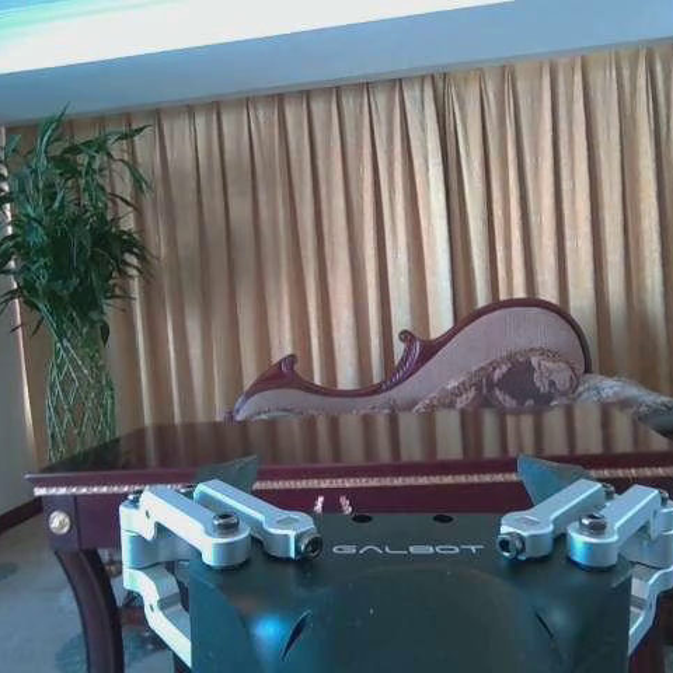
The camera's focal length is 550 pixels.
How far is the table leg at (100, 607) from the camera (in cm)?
106.9
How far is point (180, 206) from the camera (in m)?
3.216
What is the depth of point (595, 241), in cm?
300.8
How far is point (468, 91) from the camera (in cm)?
301.0
